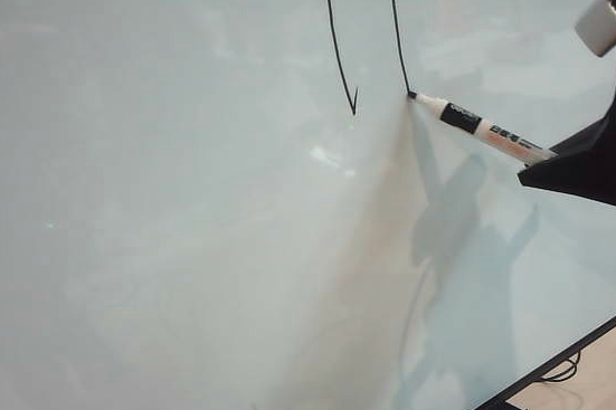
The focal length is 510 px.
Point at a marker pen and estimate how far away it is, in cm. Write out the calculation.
Location: (454, 115)
Edge pixels: (408, 94), (544, 160)
Size in the image = √((544 - 408)² + (160 - 94)²) = 151 px
Real size ≈ 11.3 cm
Depth = focal length × real size / size in the image = 510 × 11.3 / 151 = 38.2 cm
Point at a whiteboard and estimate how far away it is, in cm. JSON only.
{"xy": [230, 260], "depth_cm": 36.7}
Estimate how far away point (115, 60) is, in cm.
29.0
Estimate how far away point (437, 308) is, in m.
0.487
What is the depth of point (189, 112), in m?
0.319
